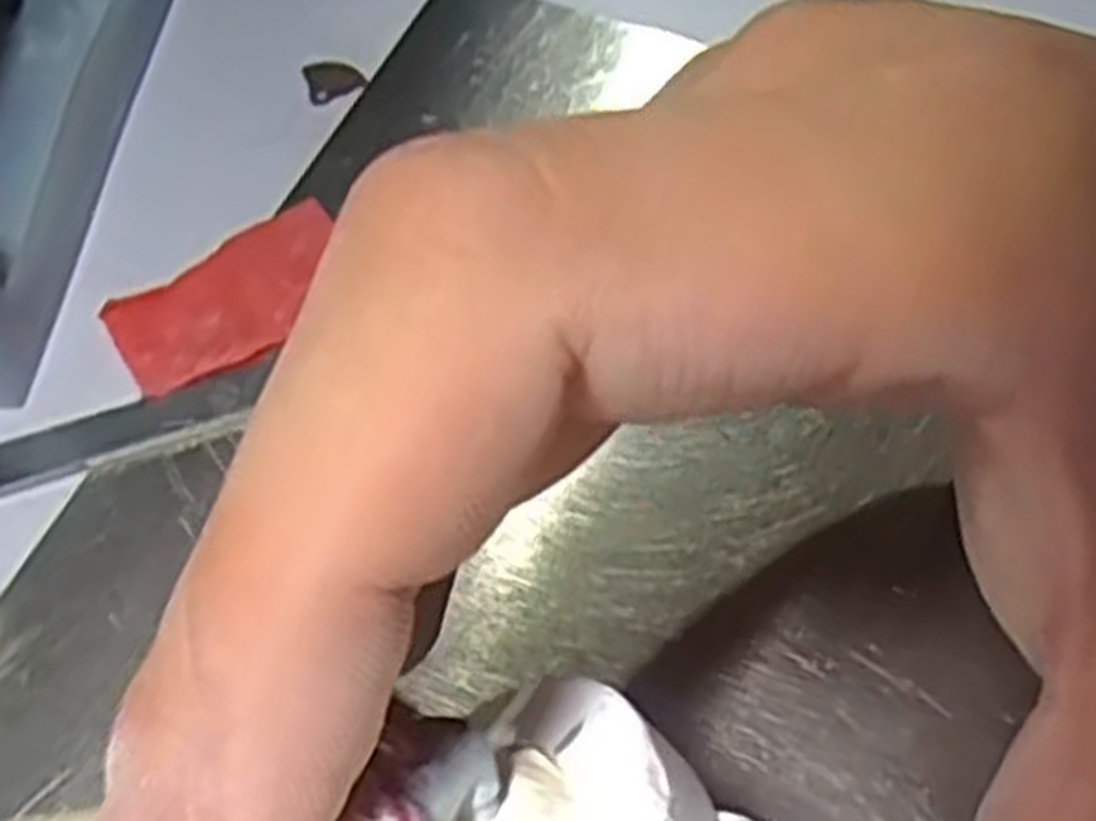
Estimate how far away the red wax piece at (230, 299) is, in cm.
22.0
